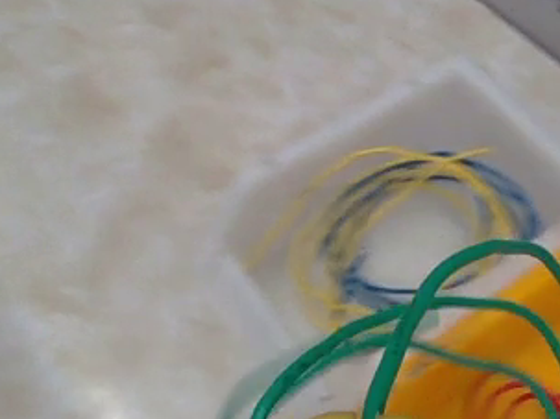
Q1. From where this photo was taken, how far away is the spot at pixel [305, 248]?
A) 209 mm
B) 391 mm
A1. B)

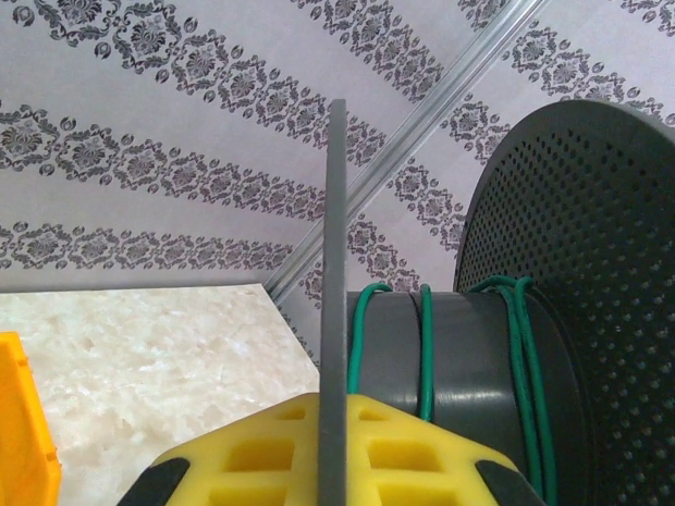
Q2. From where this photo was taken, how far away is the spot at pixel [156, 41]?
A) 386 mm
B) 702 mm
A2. A)

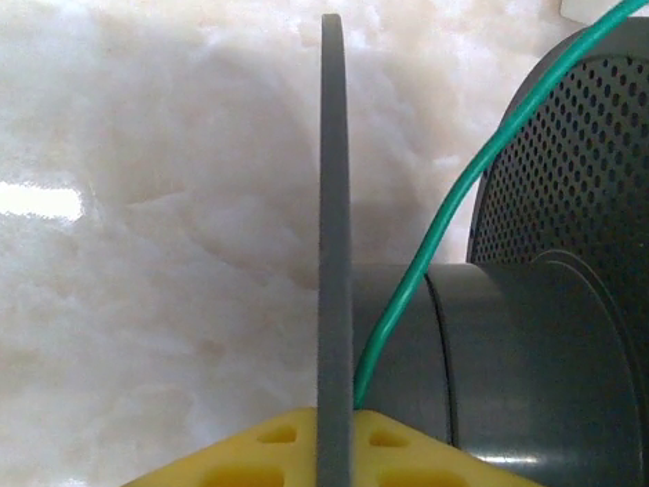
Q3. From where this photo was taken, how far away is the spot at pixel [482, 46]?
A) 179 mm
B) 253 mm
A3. B)

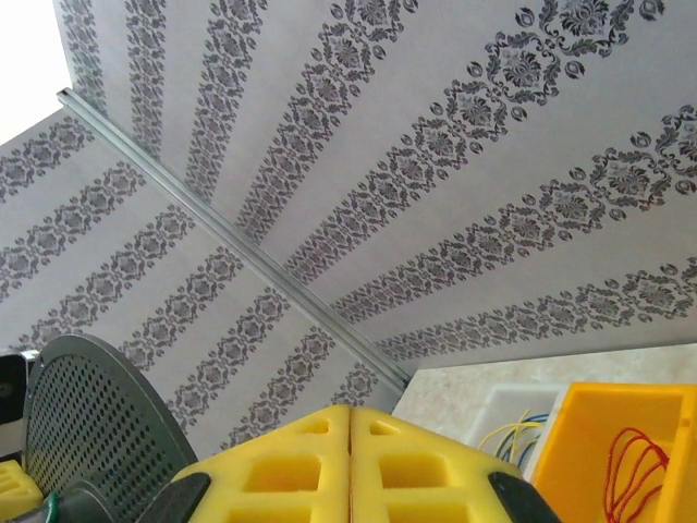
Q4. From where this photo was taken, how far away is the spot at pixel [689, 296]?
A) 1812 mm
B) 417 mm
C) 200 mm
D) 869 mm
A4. B)

